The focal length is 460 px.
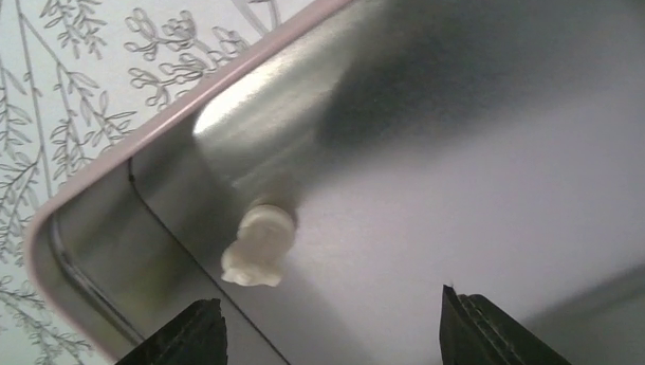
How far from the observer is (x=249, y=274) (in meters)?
0.126

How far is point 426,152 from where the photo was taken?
14.3 centimetres

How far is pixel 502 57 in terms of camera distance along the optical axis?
0.129 meters

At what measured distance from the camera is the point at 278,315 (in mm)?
172

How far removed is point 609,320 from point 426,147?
0.098m

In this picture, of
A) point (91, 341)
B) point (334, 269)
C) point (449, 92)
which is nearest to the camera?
point (91, 341)

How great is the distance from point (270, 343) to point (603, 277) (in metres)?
0.124

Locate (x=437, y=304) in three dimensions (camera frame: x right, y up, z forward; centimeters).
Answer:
(4.2, -4.4, 16.6)

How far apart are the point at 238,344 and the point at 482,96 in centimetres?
12.7

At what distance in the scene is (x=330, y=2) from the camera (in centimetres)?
12.6

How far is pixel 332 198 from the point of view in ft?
0.496

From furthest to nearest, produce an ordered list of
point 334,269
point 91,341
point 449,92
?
point 334,269 > point 449,92 > point 91,341

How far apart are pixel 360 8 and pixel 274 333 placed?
12.1 centimetres

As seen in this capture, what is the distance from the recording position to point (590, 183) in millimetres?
144

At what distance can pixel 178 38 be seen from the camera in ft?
0.438

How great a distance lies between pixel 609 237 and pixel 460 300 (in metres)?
0.094

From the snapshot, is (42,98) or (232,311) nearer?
(42,98)

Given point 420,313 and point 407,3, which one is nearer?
point 407,3

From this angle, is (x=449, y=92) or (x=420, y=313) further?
(x=420, y=313)

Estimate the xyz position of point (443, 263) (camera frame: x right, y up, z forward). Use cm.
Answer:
(4.2, -2.8, 15.9)

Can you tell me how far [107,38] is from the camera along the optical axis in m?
0.135

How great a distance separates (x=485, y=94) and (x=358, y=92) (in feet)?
0.125

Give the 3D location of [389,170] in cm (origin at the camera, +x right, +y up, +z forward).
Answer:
(2.2, 0.4, 14.6)
